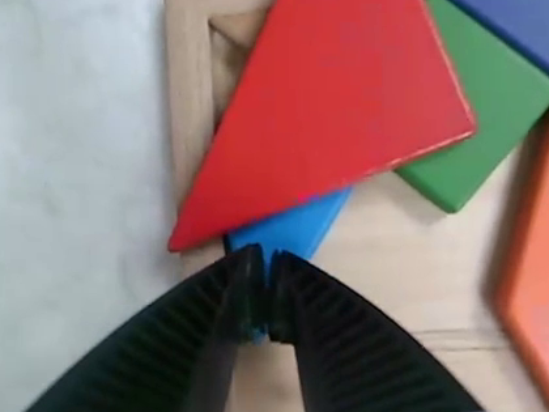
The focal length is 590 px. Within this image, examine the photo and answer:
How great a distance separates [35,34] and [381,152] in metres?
0.10

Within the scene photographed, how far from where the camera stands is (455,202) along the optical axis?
129mm

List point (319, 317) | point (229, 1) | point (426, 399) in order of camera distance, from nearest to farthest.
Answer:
1. point (426, 399)
2. point (319, 317)
3. point (229, 1)

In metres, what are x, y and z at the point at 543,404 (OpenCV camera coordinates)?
(0.061, 0.045, 0.134)

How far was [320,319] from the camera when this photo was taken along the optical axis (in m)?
0.11

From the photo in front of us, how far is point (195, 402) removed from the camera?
92 millimetres

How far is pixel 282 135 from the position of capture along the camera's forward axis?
0.13 m

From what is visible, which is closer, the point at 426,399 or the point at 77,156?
the point at 426,399

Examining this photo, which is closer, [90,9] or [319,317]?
[319,317]

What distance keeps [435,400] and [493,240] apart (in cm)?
6.2

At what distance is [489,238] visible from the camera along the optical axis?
138 millimetres

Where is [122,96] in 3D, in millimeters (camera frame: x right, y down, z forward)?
(-39, -28, 149)

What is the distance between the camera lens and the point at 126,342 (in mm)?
100

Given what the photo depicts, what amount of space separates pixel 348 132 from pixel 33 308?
89 mm

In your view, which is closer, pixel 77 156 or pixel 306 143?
pixel 306 143

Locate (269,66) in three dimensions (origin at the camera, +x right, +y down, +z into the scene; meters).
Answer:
(-0.001, -0.030, 0.127)

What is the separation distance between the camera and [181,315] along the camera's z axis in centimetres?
10.6

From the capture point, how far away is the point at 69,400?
87 millimetres

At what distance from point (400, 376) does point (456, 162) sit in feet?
0.18

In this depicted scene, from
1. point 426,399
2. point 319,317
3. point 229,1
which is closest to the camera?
point 426,399

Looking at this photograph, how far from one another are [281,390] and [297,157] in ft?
0.18

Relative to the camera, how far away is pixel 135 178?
0.15 m

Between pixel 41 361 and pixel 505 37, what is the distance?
134mm
